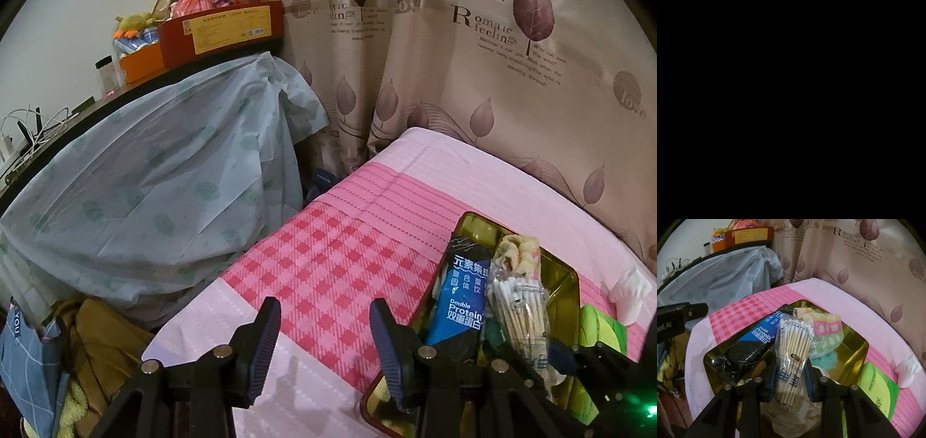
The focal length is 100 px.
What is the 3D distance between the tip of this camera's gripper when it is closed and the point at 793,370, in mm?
35

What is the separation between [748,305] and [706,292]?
0.499 m

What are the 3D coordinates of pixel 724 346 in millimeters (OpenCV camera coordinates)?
(-102, 20, 133)

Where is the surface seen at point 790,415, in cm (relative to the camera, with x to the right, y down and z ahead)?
(-0.1, 8.2, 7.9)

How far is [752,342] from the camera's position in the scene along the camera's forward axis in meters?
0.130

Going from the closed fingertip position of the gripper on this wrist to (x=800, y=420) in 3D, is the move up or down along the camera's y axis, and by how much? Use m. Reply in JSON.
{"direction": "down", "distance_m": 0.055}

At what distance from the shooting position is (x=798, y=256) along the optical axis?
430 millimetres

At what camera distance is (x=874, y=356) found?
0.190 meters

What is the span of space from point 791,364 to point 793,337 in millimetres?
30

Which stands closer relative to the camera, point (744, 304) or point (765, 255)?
point (744, 304)

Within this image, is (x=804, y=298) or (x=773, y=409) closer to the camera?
(x=773, y=409)

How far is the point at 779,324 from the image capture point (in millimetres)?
124

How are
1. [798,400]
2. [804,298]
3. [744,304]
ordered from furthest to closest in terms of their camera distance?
[804,298]
[744,304]
[798,400]

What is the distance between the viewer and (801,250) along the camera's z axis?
357 mm

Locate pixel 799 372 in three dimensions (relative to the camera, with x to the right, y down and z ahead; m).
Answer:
(0.008, 0.038, 0.094)

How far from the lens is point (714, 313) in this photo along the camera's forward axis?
0.798 ft

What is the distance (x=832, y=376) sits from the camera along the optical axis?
6.35 inches

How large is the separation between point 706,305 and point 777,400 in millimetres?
139

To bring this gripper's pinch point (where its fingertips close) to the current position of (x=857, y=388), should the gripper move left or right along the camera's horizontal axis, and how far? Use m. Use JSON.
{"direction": "right", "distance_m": 0.050}

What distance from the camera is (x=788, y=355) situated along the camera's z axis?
10.1cm

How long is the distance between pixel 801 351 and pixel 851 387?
0.196 feet

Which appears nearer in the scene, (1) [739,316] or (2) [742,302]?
(1) [739,316]

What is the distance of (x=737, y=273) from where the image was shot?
0.533 metres

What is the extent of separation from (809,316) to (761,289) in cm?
69.7

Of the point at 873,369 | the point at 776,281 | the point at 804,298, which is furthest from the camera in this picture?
the point at 776,281

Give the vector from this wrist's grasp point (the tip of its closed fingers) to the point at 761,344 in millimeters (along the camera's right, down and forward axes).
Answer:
(-40, -22, 1)

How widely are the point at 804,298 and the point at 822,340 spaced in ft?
0.717
